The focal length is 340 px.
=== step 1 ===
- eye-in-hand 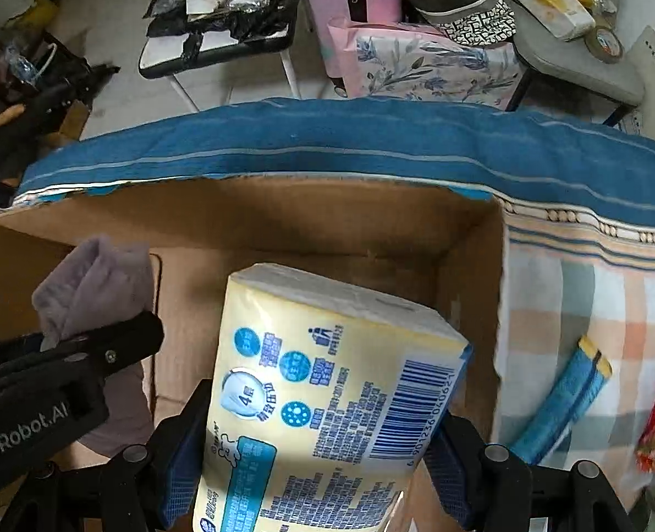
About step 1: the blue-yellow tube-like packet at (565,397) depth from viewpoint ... 180 mm
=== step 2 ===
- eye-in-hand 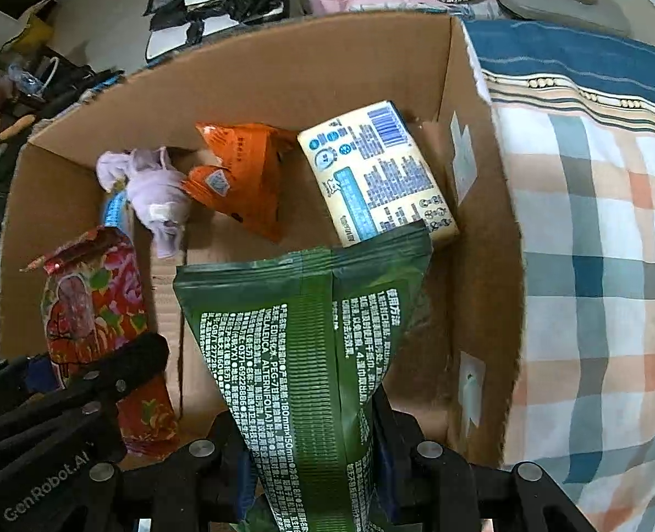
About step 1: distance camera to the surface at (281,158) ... 244 mm
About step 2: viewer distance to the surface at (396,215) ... 177 mm
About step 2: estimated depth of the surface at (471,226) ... 164 mm
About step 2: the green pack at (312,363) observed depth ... 83 mm
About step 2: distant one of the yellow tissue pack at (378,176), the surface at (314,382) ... The yellow tissue pack at (378,176)
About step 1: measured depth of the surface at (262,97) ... 1120 mm
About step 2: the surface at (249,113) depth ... 225 mm
